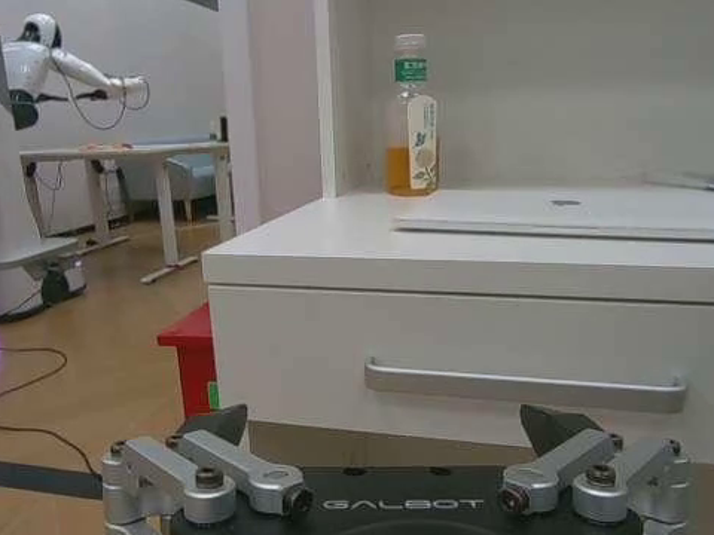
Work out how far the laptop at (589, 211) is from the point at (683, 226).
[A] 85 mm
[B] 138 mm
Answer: [A] 85 mm
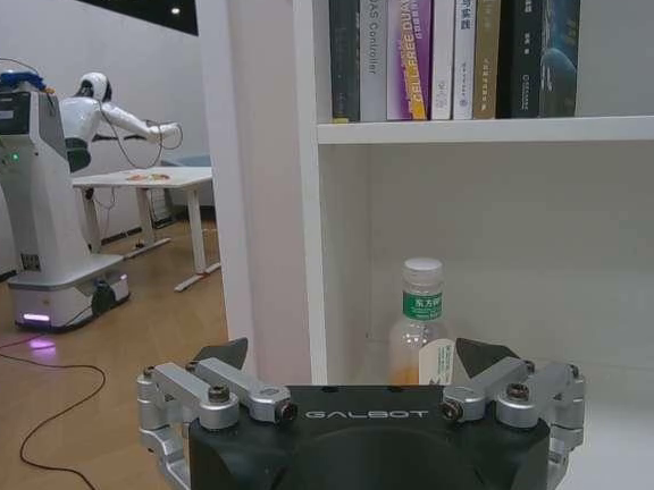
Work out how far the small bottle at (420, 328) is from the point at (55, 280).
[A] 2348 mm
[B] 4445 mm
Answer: [A] 2348 mm
